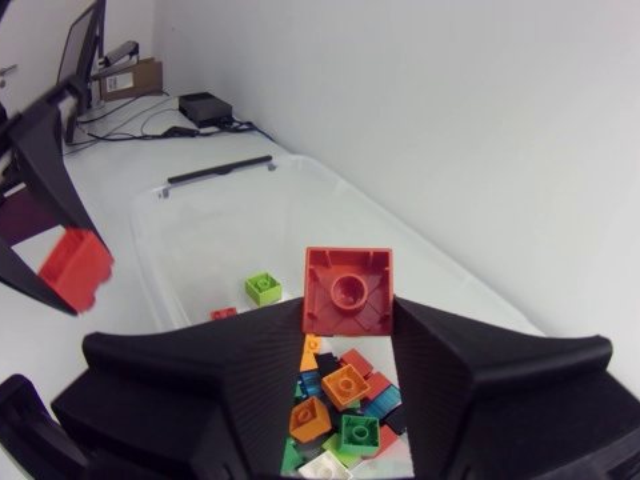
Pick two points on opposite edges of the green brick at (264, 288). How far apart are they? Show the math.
Physical span ≈ 3.8 cm
Endpoints: (247, 294), (279, 283)
Span in the image = √((279 − 247)² + (294 − 283)²) = 34 px
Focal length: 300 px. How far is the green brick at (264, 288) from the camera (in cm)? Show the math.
Distance from the camera = focal length × physical span ÷ span in the image = 300 × 3.8 ÷ 34 = 33.5 cm
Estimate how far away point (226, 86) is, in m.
0.923
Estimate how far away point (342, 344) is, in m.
0.315
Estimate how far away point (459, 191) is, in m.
0.463
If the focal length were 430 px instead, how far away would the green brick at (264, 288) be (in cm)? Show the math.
Distance from the camera = focal length × physical span ÷ span in the image = 430 × 3.8 ÷ 34 = 48.1 cm
